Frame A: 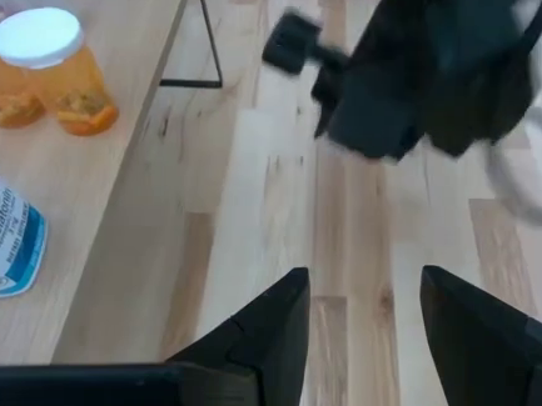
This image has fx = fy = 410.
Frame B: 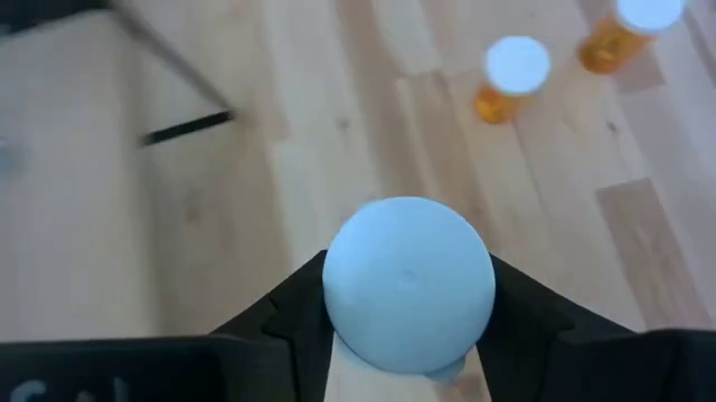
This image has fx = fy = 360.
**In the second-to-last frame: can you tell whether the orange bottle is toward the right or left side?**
left

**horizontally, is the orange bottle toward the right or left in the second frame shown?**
right

